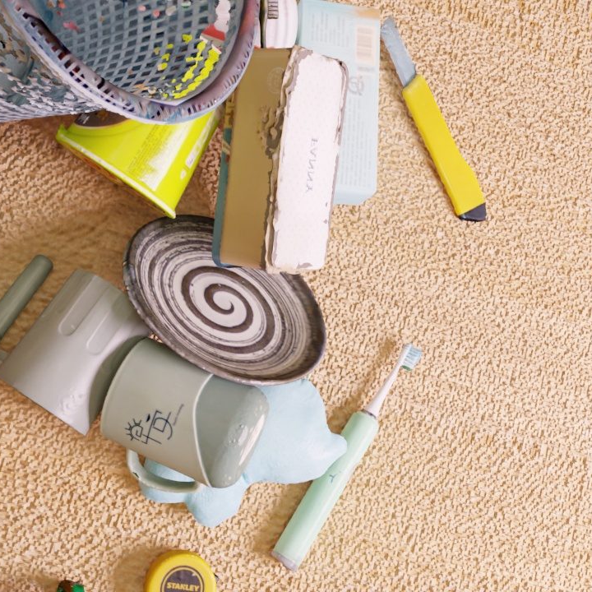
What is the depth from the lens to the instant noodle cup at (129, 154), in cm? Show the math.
Opposite edges: (55, 134), (214, 134)
Real span across the view ≈ 12.4 cm
Span in the image = 214 - 55 = 159 px
Focal length ≈ 750 px
Distance from the camera = focal length · real span / span in the image = 750 · 12.4 / 159 = 58.5 cm
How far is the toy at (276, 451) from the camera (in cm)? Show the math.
Opposite edges: (145, 498), (323, 400)
Real span across the view ≈ 16.7 cm
Span in the image = √((323 - 145)² + (498 - 400)²) = 203 px
Distance from the camera = focal length · real span / span in the image = 750 · 16.7 / 203 = 61.7 cm
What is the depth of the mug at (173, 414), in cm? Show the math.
Opposite edges: (109, 385), (253, 451)
Real span across the view ≈ 12.0 cm
Span in the image = √((253 - 109)² + (451 - 385)²) = 158 px
Distance from the camera = focal length · real span / span in the image = 750 · 12.0 / 158 = 57.0 cm
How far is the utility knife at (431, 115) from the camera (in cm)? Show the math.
Opposite edges: (384, 19), (478, 220)
Real span across the view ≈ 21.1 cm
Span in the image = √((478 - 384)² + (220 - 19)²) = 222 px
Distance from the camera = focal length · real span / span in the image = 750 · 21.1 / 222 = 71.3 cm
